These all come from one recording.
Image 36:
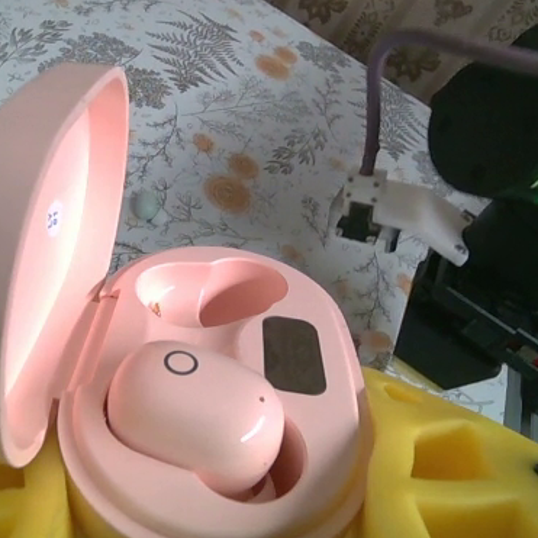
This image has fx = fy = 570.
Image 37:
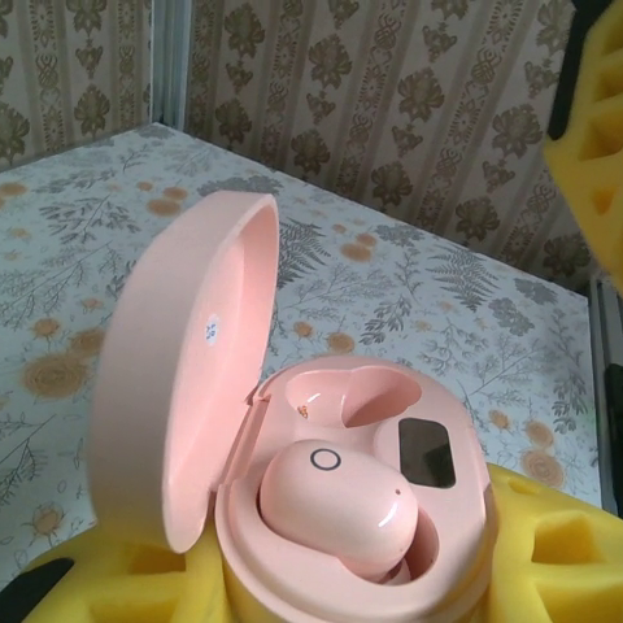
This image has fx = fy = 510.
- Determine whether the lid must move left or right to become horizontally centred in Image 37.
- right
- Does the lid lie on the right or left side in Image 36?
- left
